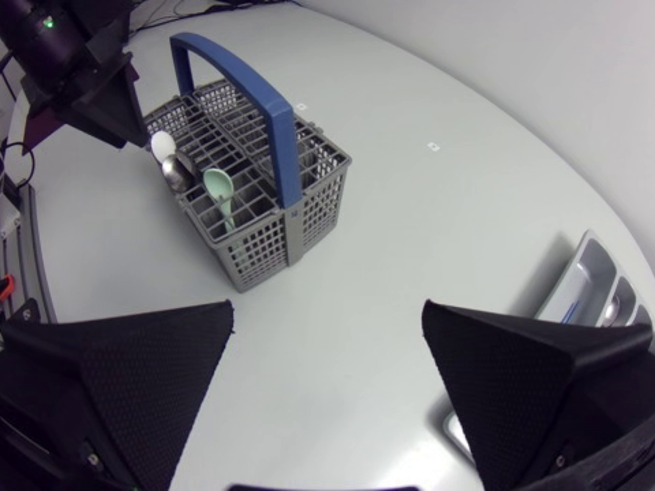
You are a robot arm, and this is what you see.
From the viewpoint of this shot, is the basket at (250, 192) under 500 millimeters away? yes
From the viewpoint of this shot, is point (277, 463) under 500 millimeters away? yes
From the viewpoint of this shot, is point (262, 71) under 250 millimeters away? no
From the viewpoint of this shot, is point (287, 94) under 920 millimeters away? yes
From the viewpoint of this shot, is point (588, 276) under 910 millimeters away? yes
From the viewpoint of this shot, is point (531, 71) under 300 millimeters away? no
